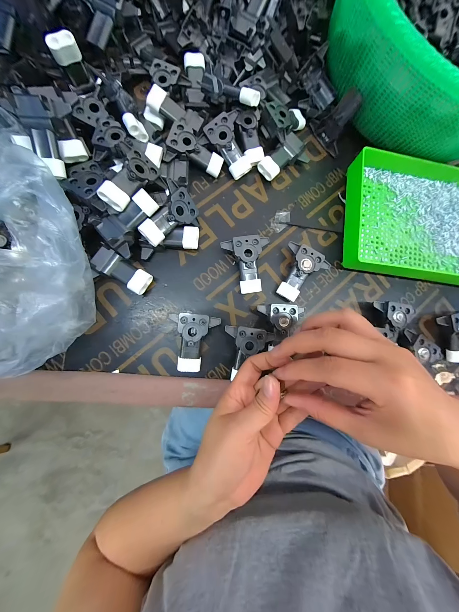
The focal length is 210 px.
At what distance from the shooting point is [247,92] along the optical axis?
0.239 meters

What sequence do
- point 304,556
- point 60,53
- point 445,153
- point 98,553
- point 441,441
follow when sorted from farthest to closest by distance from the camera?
point 445,153, point 98,553, point 60,53, point 304,556, point 441,441

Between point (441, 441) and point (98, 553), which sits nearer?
point (441, 441)

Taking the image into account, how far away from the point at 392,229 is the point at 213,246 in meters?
0.241

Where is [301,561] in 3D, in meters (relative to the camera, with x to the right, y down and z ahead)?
(0.061, 0.215, 0.178)

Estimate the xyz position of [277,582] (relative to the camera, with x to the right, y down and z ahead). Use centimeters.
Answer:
(3.9, 22.2, 16.9)

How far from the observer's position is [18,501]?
2.638 ft

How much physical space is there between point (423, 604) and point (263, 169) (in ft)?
1.343

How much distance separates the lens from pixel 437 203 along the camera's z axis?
288mm

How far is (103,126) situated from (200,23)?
185 millimetres

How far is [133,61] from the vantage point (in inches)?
10.28

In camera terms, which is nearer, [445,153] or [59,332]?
[59,332]

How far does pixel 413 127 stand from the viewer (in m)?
0.240

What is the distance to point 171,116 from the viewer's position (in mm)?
252

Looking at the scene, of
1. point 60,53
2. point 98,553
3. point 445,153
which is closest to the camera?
point 60,53

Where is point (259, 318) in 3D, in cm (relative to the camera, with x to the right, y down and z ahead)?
(3.8, 1.6, 26.2)

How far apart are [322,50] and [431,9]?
128 millimetres

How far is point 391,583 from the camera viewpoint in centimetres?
15.8

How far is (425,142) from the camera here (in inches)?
9.93

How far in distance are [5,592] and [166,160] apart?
153.0 cm

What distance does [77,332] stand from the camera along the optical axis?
8.09 inches

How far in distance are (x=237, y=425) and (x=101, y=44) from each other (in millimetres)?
428

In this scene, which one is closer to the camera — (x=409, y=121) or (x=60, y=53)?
(x=60, y=53)
